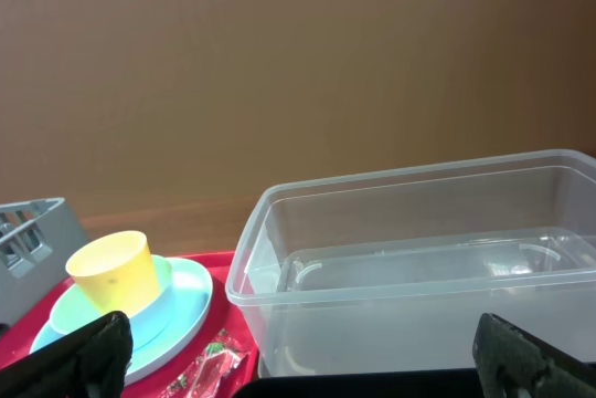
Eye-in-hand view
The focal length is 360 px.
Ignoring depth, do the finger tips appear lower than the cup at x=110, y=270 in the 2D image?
yes
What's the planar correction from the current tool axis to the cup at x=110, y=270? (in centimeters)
17.4 cm to the left, 12.1 cm down
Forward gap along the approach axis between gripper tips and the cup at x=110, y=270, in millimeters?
approx. 192 mm
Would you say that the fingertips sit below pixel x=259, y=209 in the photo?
yes
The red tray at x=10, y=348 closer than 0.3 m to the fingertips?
no
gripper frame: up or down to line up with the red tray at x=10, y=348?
down
